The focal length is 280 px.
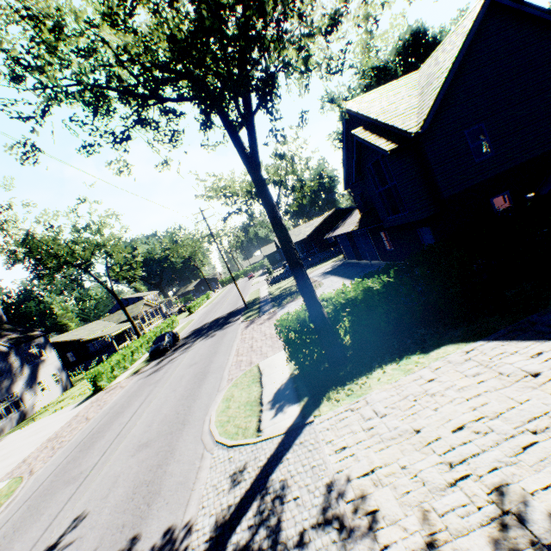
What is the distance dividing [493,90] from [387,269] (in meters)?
10.8

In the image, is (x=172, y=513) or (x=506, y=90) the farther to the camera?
(x=506, y=90)

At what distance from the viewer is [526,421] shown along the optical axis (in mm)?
4973

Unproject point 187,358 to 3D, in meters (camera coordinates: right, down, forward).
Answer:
(-6.67, 6.28, 20.83)

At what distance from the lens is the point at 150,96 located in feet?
33.8

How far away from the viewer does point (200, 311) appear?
52.3 m

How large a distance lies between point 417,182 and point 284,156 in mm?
23942

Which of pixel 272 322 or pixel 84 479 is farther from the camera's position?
pixel 272 322

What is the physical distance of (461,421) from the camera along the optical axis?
555 centimetres

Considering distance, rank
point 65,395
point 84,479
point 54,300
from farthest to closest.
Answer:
point 54,300, point 65,395, point 84,479

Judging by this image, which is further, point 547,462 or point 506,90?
point 506,90

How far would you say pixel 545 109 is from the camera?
13.5 meters

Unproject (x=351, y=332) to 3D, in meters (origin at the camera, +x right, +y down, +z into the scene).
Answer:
(3.02, 2.27, 10.92)

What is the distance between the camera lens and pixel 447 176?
43.9 feet

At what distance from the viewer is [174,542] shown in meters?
5.75

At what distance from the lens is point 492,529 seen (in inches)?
148

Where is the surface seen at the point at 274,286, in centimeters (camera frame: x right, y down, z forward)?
(-19, 155, 3975)

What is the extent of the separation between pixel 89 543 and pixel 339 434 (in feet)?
22.1

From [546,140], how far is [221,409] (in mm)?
19531

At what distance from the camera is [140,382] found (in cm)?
1997

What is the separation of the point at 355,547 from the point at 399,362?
5147 millimetres

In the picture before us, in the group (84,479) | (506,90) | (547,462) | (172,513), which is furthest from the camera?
(506,90)

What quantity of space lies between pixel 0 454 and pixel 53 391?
1330cm
